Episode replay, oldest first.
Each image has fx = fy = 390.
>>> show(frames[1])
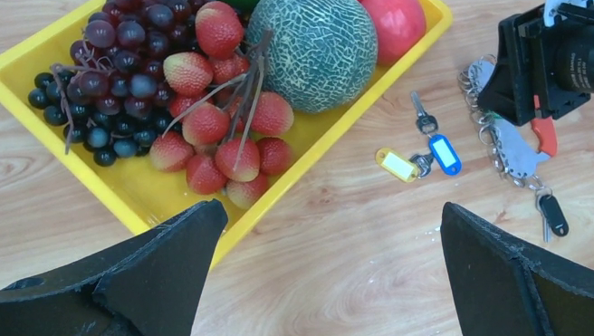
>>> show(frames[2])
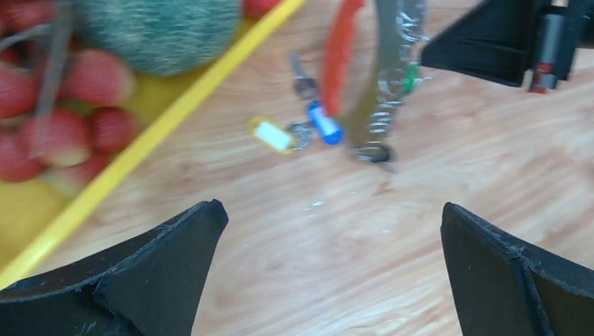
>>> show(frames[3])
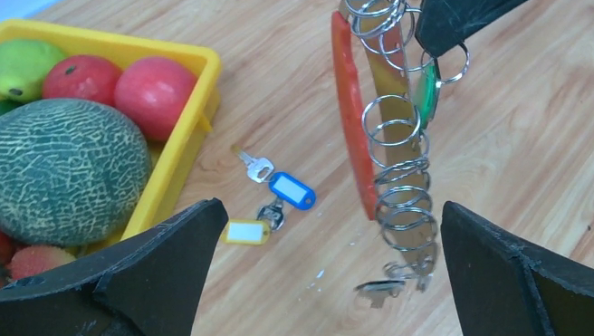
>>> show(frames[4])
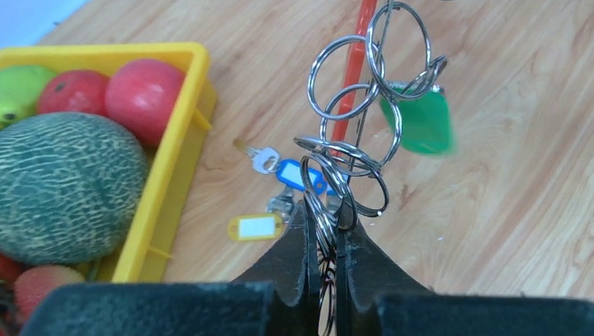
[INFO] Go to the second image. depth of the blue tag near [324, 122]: 39 centimetres
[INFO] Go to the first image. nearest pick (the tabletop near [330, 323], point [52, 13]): The tabletop near [330, 323]
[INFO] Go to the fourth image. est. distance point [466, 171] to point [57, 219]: 30 centimetres
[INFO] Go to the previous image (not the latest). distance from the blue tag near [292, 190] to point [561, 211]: 25 centimetres
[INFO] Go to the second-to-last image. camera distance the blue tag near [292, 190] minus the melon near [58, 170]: 9 centimetres
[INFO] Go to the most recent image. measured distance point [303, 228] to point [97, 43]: 49 centimetres
